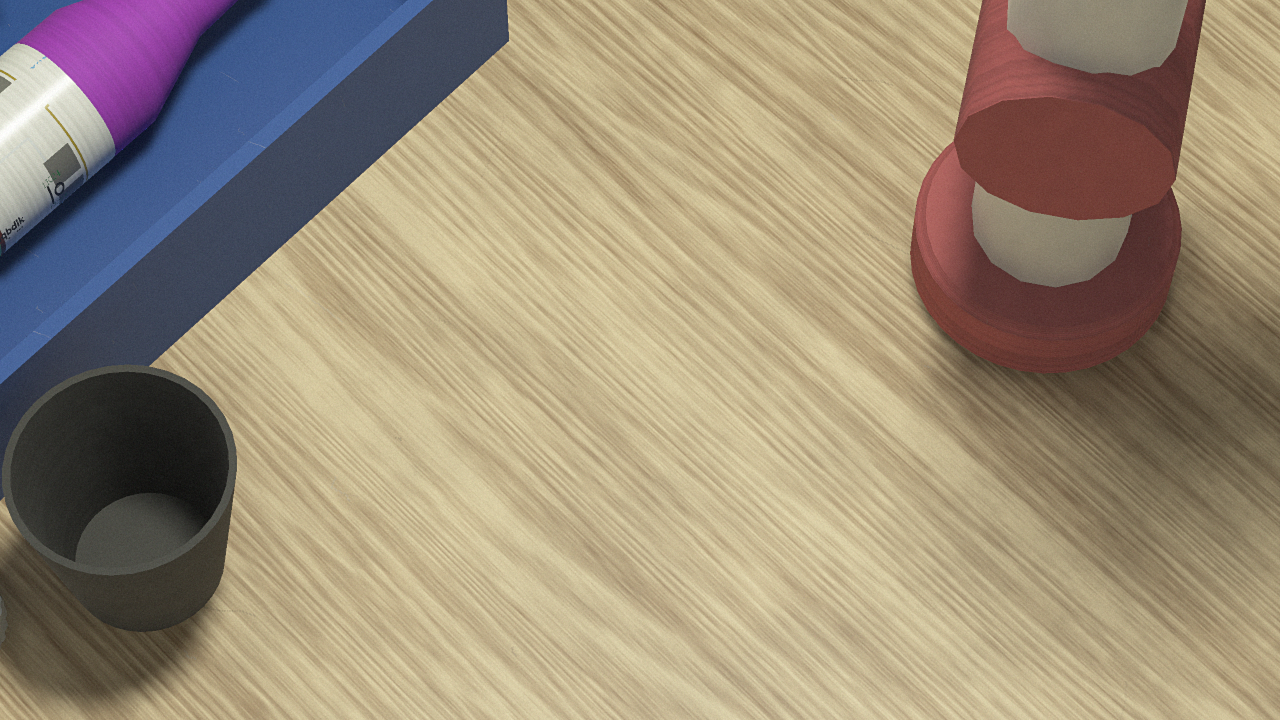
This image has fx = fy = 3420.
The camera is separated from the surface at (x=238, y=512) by 1.34 meters.
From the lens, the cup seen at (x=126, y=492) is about 1.34 meters away.
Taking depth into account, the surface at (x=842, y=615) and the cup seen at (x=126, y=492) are 0.28 meters apart.
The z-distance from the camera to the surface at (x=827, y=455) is 1.35 meters.
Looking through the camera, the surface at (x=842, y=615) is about 1.32 meters away.
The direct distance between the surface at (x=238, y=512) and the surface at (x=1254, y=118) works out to 0.45 meters.
